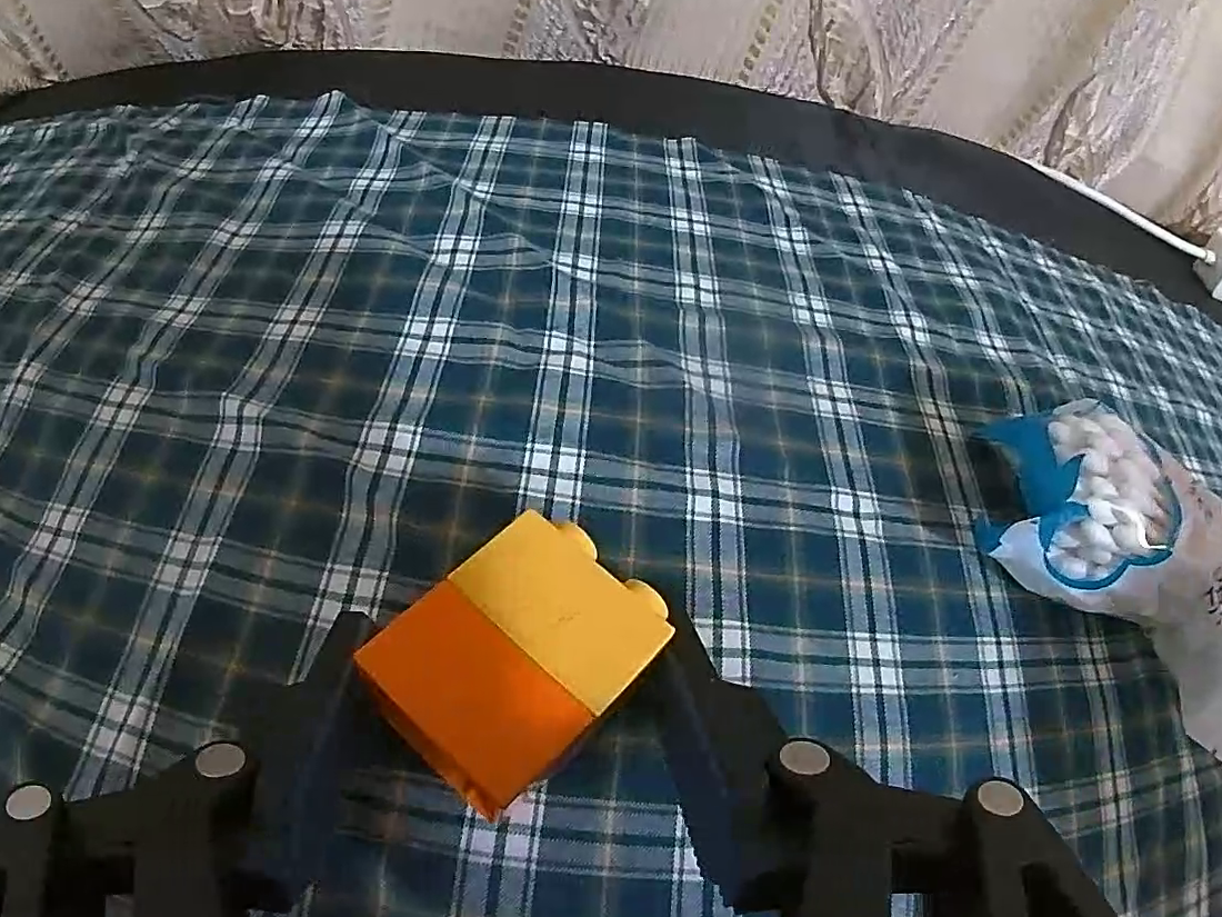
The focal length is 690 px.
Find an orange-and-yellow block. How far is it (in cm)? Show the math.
Pixel: (516, 653)
Edges: (447, 576), (588, 726)
Size in the image = √((588 − 447)² + (726 − 576)²) = 206 px
Real size ≈ 3.2 cm
Distance = focal length × real size / size in the image = 690 × 3.2 / 206 = 10.7 cm
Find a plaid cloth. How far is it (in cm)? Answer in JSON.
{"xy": [47, 457], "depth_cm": 14.9}
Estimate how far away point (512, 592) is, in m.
0.105
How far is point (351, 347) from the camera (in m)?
0.179
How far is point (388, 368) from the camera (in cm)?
17.5
